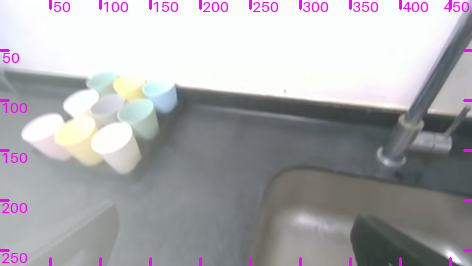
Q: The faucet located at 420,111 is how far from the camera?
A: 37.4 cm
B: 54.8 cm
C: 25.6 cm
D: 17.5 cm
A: A
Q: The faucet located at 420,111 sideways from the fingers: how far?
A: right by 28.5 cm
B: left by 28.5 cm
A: A
